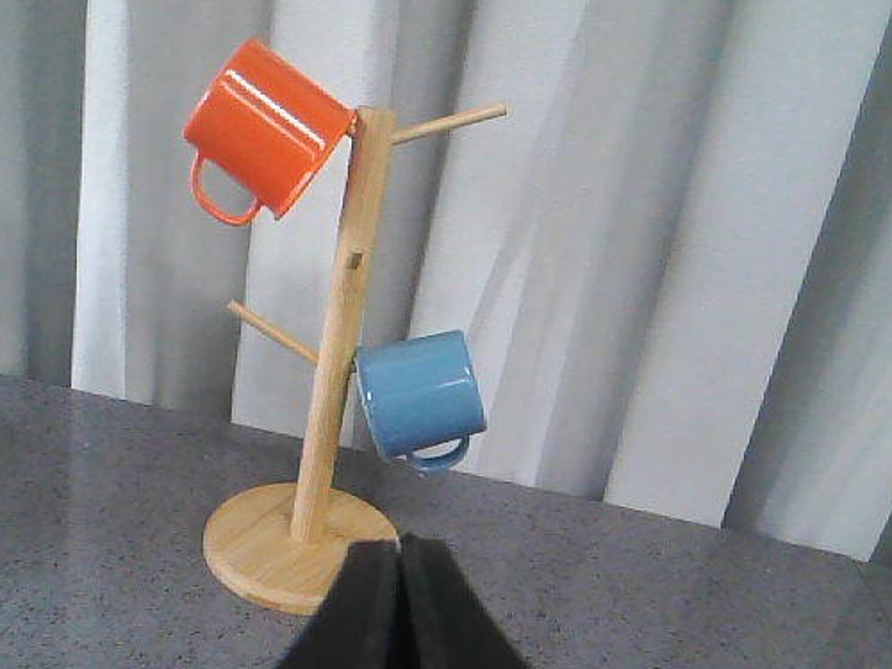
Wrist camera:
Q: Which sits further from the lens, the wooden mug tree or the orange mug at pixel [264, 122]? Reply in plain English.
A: Farther: the wooden mug tree
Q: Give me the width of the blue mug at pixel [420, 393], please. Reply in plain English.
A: About 6.8 centimetres, judging by the image.
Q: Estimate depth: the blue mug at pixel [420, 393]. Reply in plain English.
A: The depth is 50.9 centimetres.
